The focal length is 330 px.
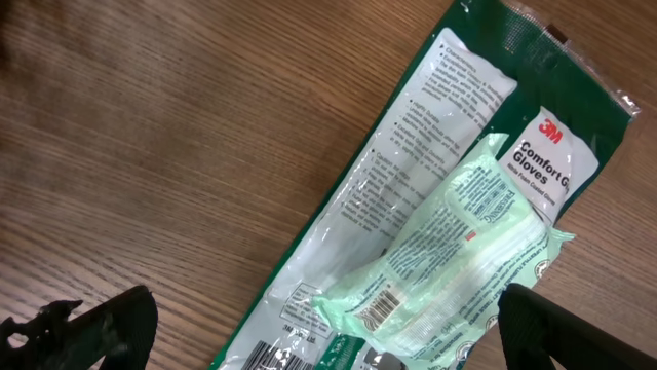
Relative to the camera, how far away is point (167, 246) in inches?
7.17

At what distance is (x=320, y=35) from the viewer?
0.602 ft

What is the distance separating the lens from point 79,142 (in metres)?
0.171

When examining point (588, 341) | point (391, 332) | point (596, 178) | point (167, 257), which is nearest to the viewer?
point (588, 341)

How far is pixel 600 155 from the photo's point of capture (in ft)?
0.676

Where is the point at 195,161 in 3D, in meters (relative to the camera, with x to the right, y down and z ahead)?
(-0.073, -0.013, 0.180)

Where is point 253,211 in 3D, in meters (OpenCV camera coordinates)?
(-0.043, 0.014, 0.187)

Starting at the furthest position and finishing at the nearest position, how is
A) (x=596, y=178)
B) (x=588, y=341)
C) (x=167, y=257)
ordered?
(x=596, y=178) → (x=167, y=257) → (x=588, y=341)

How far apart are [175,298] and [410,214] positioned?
140 millimetres

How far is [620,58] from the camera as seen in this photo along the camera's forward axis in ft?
0.694

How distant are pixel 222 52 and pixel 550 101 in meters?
0.188

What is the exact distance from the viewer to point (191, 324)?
18.8 cm

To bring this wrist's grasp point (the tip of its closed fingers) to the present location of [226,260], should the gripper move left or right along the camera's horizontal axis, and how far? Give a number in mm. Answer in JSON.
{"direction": "left", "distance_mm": 57}

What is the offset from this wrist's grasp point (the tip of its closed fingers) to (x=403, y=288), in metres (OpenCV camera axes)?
(0.036, 0.015, 0.064)

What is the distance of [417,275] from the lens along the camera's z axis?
0.524 feet

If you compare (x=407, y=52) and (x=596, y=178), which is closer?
(x=407, y=52)

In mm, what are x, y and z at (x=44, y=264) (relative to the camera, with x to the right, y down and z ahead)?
(-151, 41, 174)

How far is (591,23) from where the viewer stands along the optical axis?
207 mm

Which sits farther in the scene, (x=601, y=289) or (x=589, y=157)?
(x=601, y=289)

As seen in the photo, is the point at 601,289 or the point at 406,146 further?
the point at 601,289

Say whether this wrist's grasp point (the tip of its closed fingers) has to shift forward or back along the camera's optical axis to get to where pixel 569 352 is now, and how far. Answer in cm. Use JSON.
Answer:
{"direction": "back", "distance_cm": 2.9}

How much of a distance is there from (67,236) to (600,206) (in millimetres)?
322

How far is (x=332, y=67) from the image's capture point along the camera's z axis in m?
0.186

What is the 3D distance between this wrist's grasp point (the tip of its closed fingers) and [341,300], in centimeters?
7.1

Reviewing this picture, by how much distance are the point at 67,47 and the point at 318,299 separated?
0.181 meters

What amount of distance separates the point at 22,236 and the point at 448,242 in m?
0.217

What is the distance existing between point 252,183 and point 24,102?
11.9 centimetres
